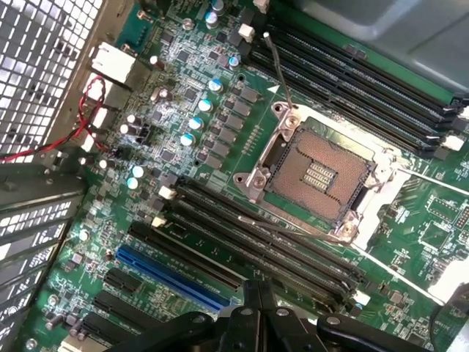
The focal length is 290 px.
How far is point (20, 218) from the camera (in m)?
0.158
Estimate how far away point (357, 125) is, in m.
0.198
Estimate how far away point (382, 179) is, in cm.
19.5
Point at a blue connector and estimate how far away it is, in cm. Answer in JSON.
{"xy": [130, 257], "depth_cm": 20.6}
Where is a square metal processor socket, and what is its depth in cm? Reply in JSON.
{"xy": [318, 175], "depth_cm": 20.2}
